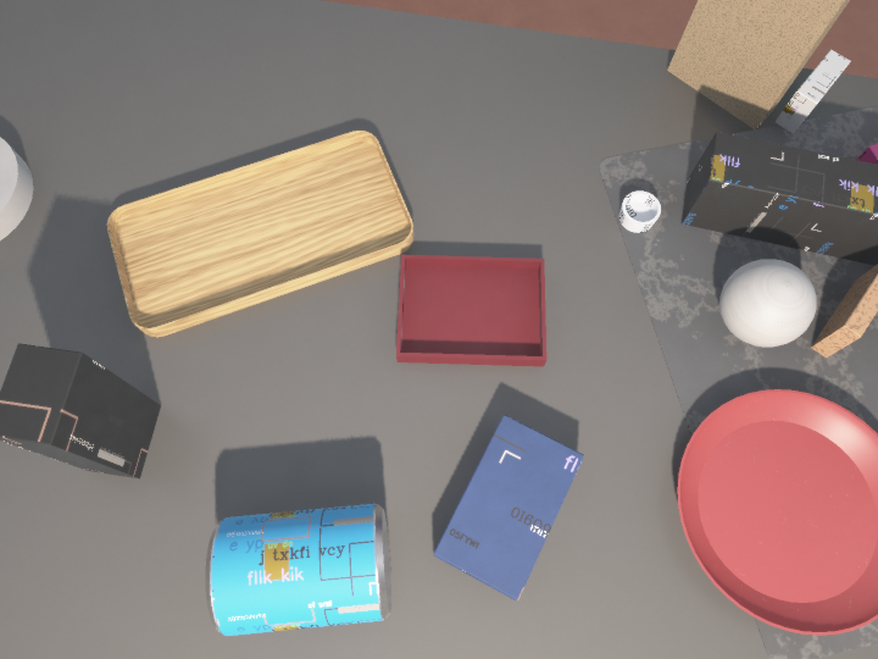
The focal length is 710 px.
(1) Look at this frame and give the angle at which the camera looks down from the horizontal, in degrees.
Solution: 70
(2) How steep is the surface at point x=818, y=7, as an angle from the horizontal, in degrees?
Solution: 90
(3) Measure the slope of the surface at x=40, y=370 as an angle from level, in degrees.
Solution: 0
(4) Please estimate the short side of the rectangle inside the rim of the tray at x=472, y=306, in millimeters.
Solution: 80
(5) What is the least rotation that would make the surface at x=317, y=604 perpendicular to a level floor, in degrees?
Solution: 50
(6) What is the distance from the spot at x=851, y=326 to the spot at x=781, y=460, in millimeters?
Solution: 110
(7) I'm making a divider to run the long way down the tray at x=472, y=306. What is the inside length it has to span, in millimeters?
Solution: 109
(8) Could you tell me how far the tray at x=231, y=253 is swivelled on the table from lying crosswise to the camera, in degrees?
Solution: 21
